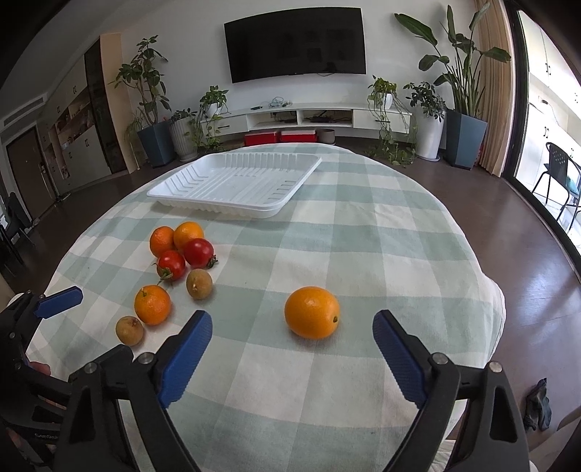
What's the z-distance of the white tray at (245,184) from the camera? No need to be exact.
370mm

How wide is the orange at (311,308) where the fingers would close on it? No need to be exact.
39mm

